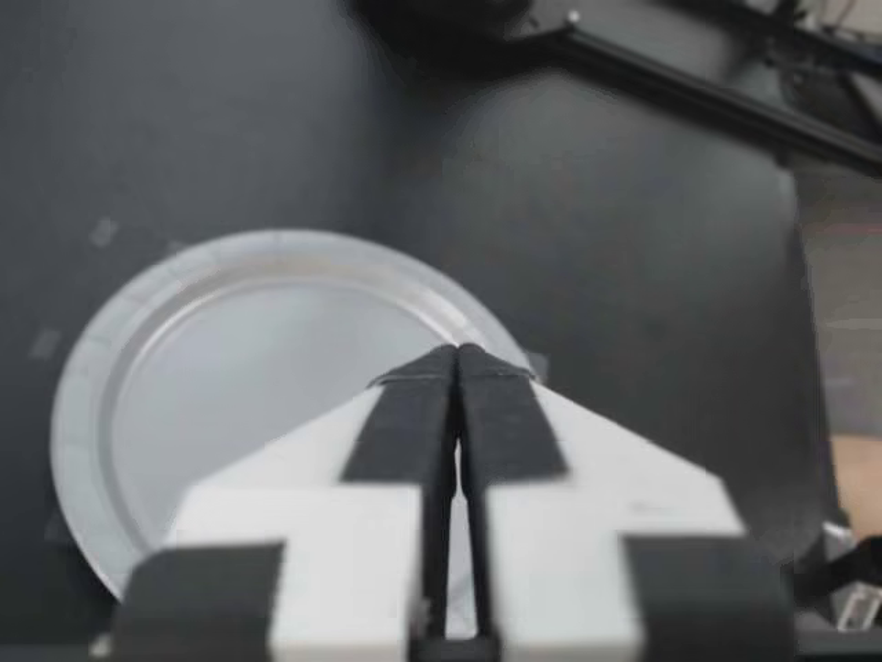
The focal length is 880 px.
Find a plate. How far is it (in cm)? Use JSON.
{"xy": [153, 346], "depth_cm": 45.6}
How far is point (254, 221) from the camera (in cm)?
52.8
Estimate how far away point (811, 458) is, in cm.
57.1
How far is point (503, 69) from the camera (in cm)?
69.0
